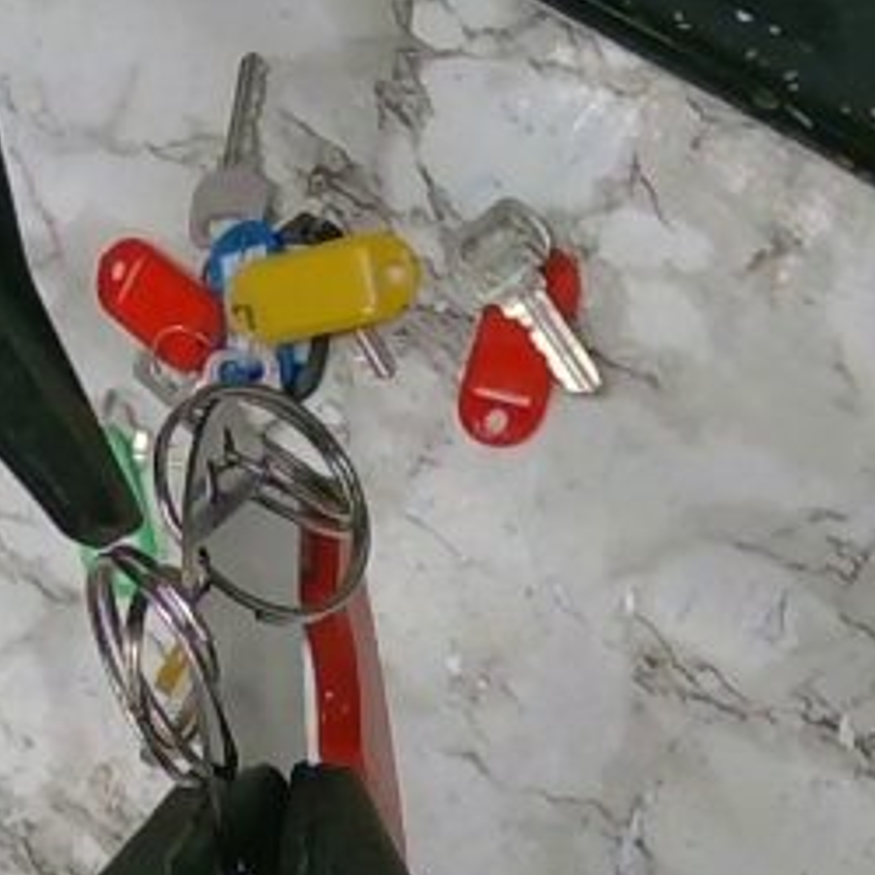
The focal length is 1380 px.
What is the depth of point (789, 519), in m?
0.30
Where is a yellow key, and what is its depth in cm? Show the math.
Pixel: (327, 288)
Edge pixels: (228, 312), (419, 267)
Span in the image = sqrt((419 - 228)^2 + (312 - 267)^2) = 196 px
Physical span ≈ 5.0 cm
Depth = focal length * physical span / span in the image = 1380 * 5.0 / 196 = 35.2 cm
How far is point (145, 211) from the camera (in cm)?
37.7
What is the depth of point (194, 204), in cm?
36.8
